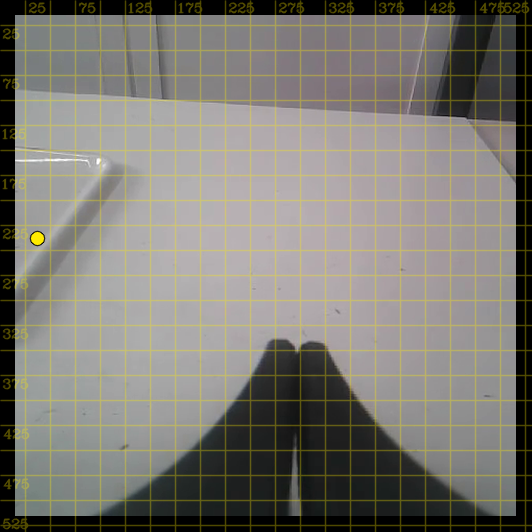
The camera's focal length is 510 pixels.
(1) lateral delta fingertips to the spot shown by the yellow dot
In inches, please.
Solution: It comes to 8.2in left.
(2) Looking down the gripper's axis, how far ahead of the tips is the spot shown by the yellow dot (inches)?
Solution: Roughly 11.9in.
